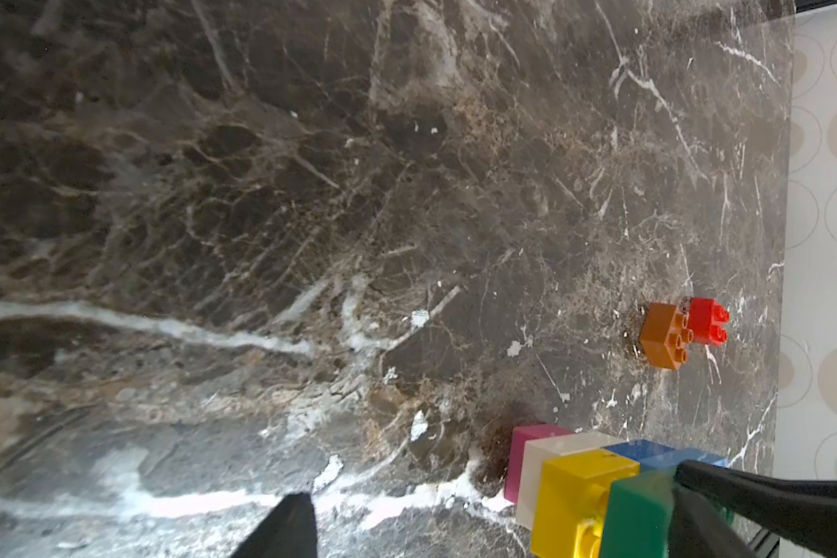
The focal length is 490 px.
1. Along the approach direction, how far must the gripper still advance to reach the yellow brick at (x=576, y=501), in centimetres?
5.6cm
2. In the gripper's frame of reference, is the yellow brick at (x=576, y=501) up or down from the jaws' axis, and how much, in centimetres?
down by 7.0cm
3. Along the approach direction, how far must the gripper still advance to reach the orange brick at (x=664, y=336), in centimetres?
20.8cm
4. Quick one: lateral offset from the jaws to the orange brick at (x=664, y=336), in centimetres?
right by 11.8cm
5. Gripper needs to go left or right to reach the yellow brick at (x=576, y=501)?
right
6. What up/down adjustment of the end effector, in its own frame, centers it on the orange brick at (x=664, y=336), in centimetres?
down by 11.6cm
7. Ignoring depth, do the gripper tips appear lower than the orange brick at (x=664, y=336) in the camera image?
yes
